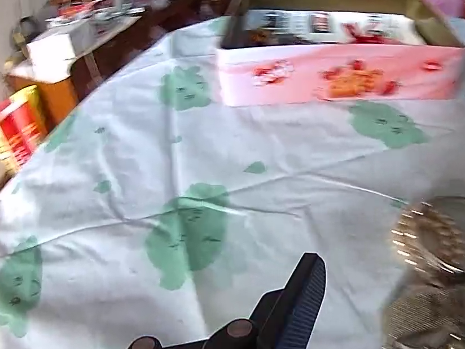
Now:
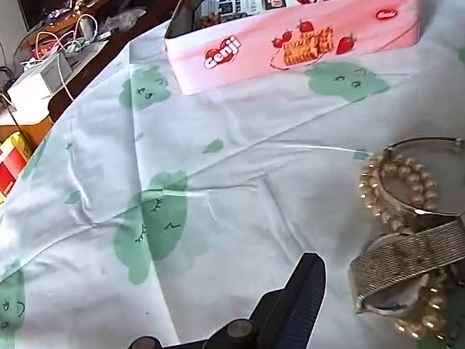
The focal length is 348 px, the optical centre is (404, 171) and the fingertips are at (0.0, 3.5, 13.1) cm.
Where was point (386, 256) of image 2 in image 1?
[418, 304]
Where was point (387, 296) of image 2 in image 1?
[413, 336]
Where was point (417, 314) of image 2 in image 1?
out of view
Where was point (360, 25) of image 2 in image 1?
[407, 73]
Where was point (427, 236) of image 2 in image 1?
[456, 290]
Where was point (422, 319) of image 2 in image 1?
out of view
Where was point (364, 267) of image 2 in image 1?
[396, 310]
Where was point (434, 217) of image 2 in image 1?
[463, 274]
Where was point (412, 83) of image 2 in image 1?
[448, 139]
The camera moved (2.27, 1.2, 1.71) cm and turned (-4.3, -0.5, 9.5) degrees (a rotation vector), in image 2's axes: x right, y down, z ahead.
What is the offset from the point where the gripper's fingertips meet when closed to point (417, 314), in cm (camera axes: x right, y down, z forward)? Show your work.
Match in image 1: out of view, so can't triangulate
Depth ≈ 11.4 cm
Right of the camera ≈ 0.5 cm
Down from the camera ≈ 5.0 cm
Offset = (right, down, depth) - fingertips = (0.5, 5.0, 11.4) - (0.0, 3.5, 13.1) = (0.5, 1.5, -1.7) cm
Between the fingers? maybe
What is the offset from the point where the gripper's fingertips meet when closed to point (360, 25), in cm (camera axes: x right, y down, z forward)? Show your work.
Match in image 1: (407, 73)
Lens distortion: too large to triangulate
Depth ≈ 23.9 cm
Right of the camera ≈ -3.2 cm
Down from the camera ≈ -10.7 cm
Offset = (right, down, depth) - fingertips = (-3.2, -10.7, 23.9) - (0.0, 3.5, 13.1) = (-3.2, -14.2, 10.8) cm
Between the fingers? no
